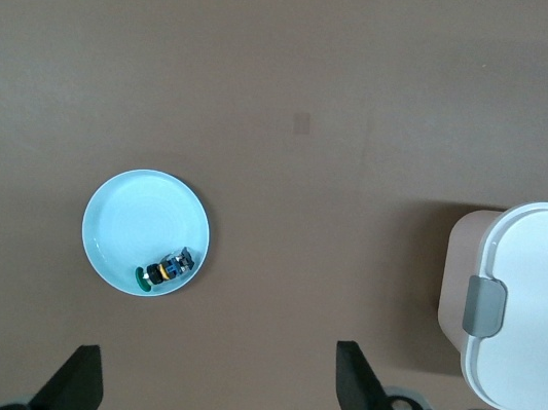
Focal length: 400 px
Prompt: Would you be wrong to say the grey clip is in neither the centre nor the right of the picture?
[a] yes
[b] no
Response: a

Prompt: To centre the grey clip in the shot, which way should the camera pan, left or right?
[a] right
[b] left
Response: a

